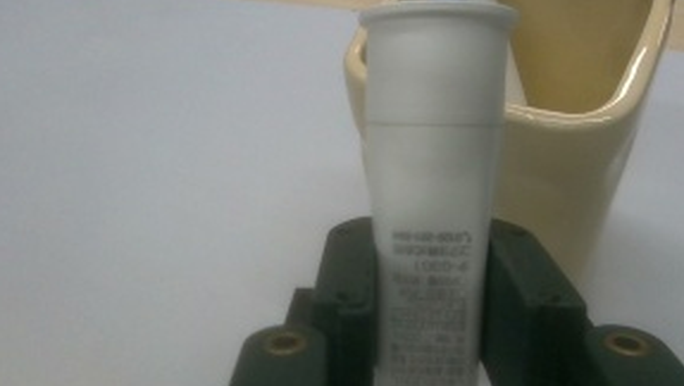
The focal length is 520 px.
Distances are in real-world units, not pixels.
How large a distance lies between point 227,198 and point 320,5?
22.1cm

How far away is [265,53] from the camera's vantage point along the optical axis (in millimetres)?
368

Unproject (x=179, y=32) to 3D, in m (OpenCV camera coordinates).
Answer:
(-0.121, -0.121, 0.406)

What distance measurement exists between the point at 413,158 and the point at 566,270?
0.371 ft

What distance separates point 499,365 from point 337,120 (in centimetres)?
24.2

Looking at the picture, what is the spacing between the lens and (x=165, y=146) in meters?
0.32

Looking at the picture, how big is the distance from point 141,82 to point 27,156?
0.09 meters

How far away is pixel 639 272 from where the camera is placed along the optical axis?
20.9cm

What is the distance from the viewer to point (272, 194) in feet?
0.92

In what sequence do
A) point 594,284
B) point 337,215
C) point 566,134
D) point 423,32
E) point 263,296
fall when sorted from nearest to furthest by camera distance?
point 423,32 < point 566,134 < point 594,284 < point 263,296 < point 337,215

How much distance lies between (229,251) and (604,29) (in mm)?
189

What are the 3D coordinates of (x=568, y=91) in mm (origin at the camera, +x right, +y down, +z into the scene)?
(87, -39, 195)

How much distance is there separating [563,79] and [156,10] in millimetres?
350

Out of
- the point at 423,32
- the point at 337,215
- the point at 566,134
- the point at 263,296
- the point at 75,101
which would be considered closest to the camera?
the point at 423,32

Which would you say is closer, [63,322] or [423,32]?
[423,32]

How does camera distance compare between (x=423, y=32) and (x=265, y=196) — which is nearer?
(x=423, y=32)

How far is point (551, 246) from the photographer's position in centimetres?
15.7

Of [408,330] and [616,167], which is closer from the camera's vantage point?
[408,330]

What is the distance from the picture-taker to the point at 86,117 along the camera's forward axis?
357 mm

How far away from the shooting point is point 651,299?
201 millimetres

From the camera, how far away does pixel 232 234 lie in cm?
26.7

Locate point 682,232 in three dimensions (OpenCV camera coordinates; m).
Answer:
(0.152, 0.017, 0.219)

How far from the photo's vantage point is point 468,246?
0.08m
